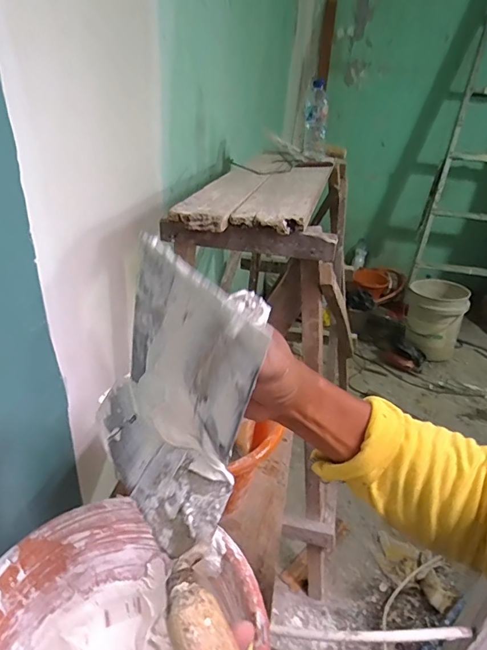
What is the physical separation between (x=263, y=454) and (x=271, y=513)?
0.179 metres

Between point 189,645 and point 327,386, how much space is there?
0.217 metres

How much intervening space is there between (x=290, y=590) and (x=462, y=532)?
1.106m

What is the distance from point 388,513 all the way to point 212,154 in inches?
55.40

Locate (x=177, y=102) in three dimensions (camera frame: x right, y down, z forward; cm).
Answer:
(-17.6, -58.7, 115.5)

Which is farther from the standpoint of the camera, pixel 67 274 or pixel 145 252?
pixel 67 274

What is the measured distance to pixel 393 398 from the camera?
226.1 cm

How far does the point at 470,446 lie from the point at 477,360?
2.450 m

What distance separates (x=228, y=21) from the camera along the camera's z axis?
1.428 metres

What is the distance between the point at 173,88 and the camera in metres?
1.125

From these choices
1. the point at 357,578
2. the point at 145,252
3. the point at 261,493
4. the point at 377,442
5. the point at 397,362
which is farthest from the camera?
the point at 397,362

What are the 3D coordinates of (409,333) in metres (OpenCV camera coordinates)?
(0.970, 0.048, 2.550)

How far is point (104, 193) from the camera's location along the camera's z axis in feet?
3.128

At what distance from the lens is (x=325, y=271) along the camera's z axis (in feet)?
2.889

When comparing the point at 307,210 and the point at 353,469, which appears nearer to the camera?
the point at 353,469

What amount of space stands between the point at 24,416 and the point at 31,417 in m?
0.018

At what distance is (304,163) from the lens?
136.6cm

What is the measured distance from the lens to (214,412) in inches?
11.38

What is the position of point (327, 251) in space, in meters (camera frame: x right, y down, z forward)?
(0.163, -0.144, 0.852)

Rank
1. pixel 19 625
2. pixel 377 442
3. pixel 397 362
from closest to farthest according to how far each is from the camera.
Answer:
pixel 377 442
pixel 19 625
pixel 397 362

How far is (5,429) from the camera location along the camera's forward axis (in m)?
0.732

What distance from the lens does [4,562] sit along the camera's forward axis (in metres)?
0.432

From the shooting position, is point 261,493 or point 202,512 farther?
point 261,493
